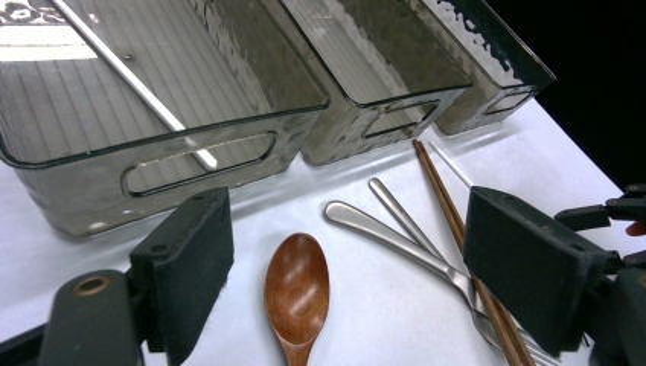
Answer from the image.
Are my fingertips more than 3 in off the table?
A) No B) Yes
B
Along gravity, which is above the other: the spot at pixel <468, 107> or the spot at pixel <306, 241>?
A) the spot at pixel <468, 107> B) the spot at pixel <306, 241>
A
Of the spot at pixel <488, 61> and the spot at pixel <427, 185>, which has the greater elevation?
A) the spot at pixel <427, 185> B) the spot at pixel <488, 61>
B
